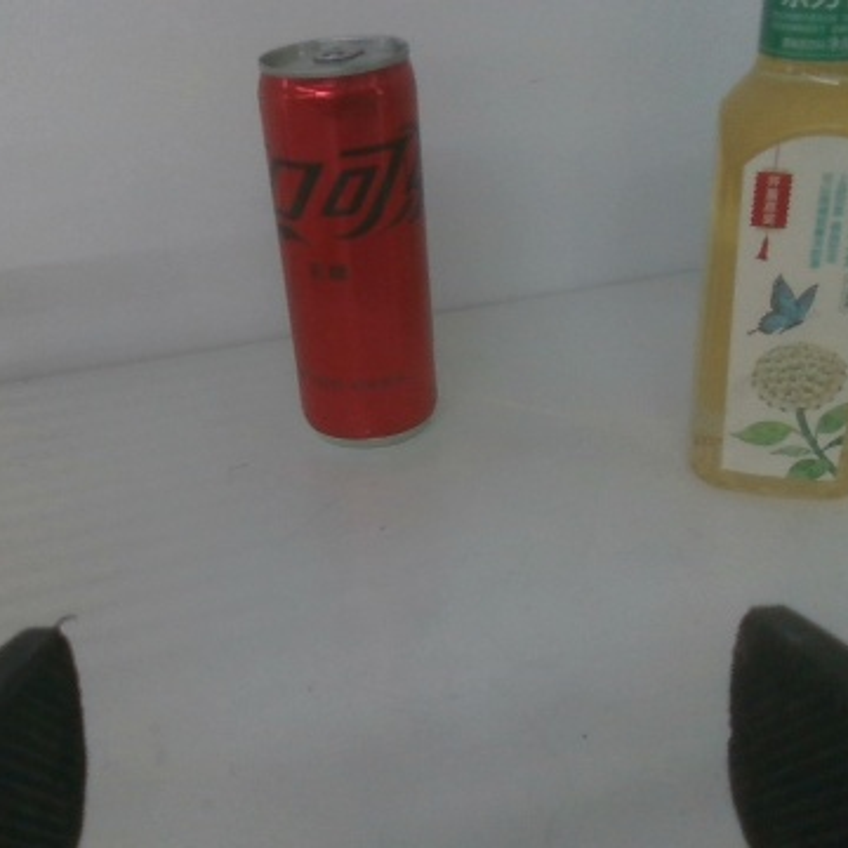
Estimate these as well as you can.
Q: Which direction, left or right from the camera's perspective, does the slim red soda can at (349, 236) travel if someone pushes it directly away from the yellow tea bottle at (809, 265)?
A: left
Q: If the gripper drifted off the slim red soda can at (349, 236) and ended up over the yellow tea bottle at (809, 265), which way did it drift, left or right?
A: right
